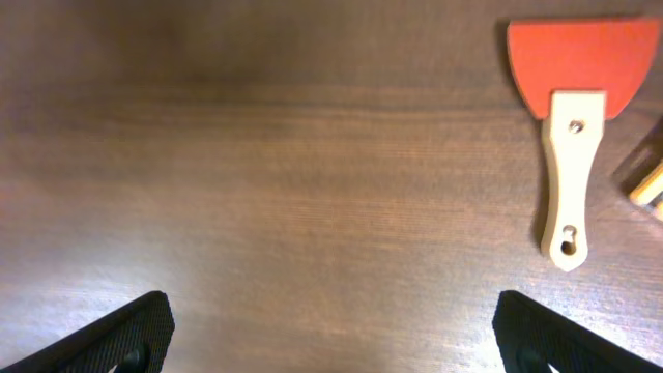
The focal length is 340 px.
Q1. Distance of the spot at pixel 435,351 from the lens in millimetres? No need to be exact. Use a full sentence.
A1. The photo places the spot at pixel 435,351 at a depth of 271 millimetres.

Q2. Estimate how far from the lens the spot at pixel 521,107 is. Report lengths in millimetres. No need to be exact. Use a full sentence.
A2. From the viewpoint of this photo, the spot at pixel 521,107 is 263 millimetres away.

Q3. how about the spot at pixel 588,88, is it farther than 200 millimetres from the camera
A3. yes

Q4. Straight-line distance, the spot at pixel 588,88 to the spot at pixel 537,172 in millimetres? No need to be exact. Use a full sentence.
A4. The real-world distance between the spot at pixel 588,88 and the spot at pixel 537,172 is approximately 69 millimetres.

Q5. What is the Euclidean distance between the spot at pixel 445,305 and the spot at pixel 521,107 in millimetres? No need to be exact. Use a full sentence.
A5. Taking depth into account, the spot at pixel 445,305 and the spot at pixel 521,107 are 168 millimetres apart.

